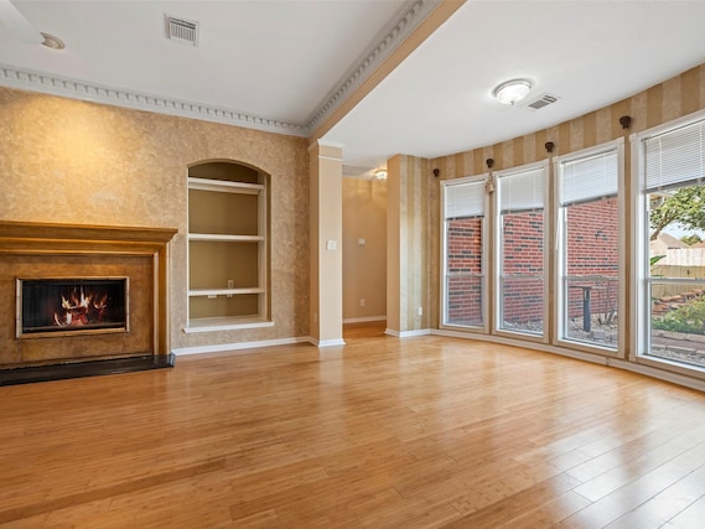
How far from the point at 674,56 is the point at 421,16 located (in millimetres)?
2230

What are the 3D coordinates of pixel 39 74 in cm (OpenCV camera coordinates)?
(-330, -199, 341)

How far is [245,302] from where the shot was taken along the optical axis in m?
5.16

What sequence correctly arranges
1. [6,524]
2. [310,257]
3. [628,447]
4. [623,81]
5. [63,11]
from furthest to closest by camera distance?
[310,257] → [623,81] → [63,11] → [628,447] → [6,524]

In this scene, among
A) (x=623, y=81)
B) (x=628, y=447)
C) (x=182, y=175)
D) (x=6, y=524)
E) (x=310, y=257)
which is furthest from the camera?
(x=310, y=257)

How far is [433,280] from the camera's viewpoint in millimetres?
5632

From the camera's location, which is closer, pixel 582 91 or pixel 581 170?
pixel 582 91

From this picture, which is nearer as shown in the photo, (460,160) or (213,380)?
(213,380)

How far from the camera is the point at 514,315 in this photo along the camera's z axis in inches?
197

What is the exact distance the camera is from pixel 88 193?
3.71 meters

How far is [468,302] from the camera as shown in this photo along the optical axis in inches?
215

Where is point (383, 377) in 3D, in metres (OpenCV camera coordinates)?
(0.30, 1.14, 3.43)

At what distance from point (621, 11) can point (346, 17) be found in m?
1.93

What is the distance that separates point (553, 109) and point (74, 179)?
5424mm

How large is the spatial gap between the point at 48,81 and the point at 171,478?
4235 mm

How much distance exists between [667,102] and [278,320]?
4.93 metres

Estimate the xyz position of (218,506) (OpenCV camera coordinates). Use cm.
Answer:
(-63, 113, 155)

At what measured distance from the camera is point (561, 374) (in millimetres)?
3597

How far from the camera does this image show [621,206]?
3.79 meters

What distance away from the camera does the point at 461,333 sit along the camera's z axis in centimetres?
541

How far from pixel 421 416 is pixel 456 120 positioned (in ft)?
11.0

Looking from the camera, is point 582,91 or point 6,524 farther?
point 582,91

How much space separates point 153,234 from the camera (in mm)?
3840
